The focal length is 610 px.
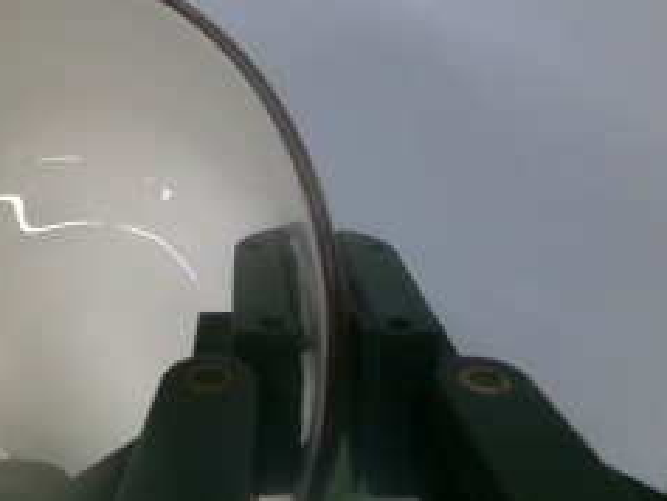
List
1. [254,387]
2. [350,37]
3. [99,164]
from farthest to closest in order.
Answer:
1. [350,37]
2. [99,164]
3. [254,387]

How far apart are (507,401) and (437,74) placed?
9.0 centimetres

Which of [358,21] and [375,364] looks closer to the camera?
[375,364]

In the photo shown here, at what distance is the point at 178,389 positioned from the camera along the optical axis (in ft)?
0.216

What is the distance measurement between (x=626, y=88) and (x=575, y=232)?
0.106 ft

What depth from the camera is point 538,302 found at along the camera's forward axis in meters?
0.129

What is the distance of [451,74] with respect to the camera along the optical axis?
0.139m

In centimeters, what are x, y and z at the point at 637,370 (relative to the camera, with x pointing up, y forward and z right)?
(-2.3, 12.4, 5.7)

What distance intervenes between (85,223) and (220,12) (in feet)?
0.209

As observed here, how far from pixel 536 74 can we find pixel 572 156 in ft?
0.064

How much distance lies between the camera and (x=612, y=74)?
135 millimetres

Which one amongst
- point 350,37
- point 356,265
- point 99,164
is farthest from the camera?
point 350,37

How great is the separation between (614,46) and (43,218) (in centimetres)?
12.8

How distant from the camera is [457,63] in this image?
0.140 metres

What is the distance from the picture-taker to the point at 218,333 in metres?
0.080

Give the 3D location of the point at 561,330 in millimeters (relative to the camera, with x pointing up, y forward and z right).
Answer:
(-16, 127, 44)

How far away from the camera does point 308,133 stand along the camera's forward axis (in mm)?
142

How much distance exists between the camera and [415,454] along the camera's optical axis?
0.078 meters

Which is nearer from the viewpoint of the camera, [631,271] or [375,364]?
[375,364]

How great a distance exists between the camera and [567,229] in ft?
0.428

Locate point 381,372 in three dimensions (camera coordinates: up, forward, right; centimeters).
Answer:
(-1.5, 7.6, 0.6)

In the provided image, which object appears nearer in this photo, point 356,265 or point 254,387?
point 254,387

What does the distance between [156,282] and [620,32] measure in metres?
0.111
